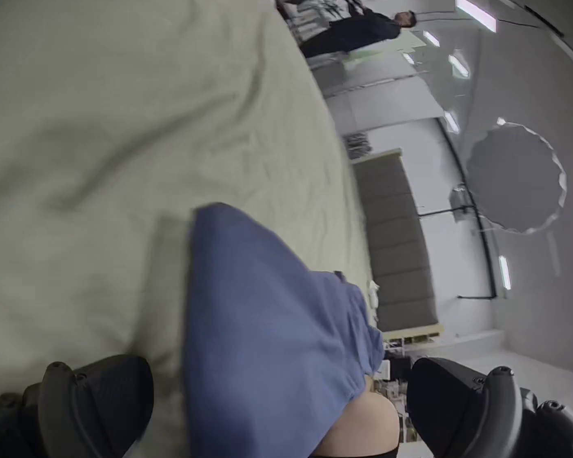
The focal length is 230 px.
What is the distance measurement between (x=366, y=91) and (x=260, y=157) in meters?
3.739

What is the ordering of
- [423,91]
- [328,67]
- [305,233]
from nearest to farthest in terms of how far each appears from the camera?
[305,233] → [423,91] → [328,67]

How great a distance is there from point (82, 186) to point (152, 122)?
52 mm

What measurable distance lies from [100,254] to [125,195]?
0.027 m

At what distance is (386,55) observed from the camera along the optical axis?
313.5 centimetres

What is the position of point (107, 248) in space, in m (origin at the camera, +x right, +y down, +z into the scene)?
(-0.064, 0.006, 0.067)

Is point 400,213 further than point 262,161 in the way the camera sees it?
Yes

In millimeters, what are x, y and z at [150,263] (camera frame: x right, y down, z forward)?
(-57, 14, 85)

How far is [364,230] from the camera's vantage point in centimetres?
128.0

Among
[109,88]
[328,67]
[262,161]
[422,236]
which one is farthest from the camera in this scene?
[328,67]

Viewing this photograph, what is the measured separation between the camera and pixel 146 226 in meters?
0.086

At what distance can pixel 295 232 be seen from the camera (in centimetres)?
25.0

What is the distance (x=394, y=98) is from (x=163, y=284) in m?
3.678

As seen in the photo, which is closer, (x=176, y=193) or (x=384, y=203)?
(x=176, y=193)

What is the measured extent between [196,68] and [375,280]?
1.304 m

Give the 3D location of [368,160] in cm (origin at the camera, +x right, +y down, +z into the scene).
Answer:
(57.0, -48.6, 152.3)

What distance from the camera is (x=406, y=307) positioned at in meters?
1.104

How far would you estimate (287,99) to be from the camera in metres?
0.342

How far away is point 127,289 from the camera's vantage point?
0.071 m

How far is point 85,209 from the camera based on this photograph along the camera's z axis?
2.41 inches

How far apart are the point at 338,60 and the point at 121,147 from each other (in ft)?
14.116

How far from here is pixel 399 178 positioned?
137.8 cm

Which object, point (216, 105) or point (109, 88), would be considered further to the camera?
point (216, 105)
